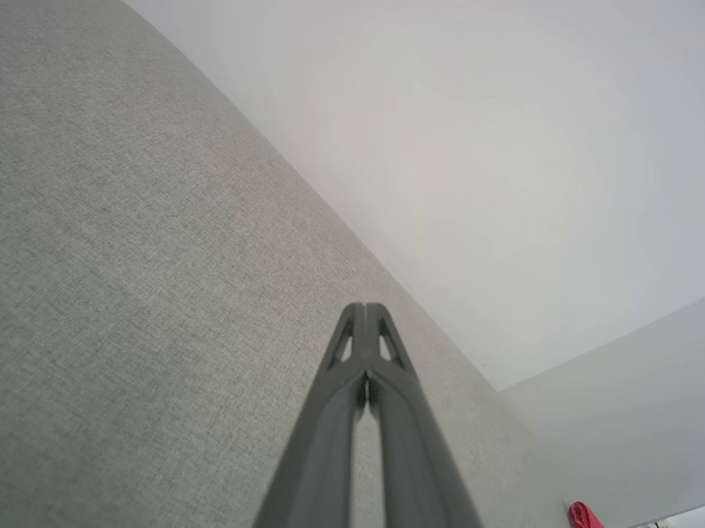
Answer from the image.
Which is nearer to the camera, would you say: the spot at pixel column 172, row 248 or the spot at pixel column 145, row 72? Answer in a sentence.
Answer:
Of the spot at pixel column 172, row 248 and the spot at pixel column 145, row 72, the shallower in depth is the spot at pixel column 172, row 248.
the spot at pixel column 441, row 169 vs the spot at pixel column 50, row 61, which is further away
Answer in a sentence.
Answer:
Checking the spot at pixel column 441, row 169 against the spot at pixel column 50, row 61, the farther from the camera turns out to be the spot at pixel column 441, row 169.
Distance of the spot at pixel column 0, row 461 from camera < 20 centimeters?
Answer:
yes
